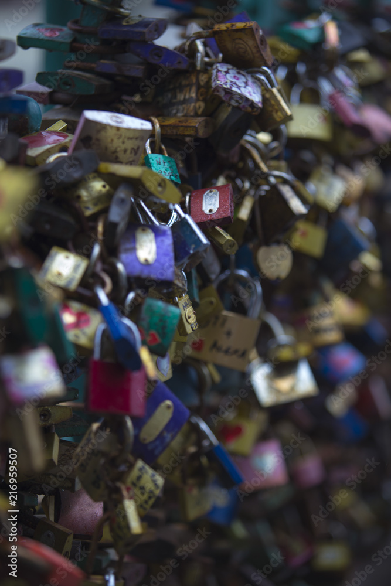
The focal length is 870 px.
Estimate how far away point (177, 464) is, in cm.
75.4
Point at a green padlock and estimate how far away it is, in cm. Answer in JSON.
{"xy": [157, 324], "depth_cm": 58.6}
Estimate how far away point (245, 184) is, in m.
0.76
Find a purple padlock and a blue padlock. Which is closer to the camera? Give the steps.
Purple padlock: at (158, 424), depth ≈ 66.2 cm
Blue padlock: at (121, 332), depth ≈ 53.2 cm
Depths: 53.2 < 66.2
Answer: blue padlock
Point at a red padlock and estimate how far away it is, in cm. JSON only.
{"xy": [114, 385], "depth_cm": 55.4}
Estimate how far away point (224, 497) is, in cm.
90.2
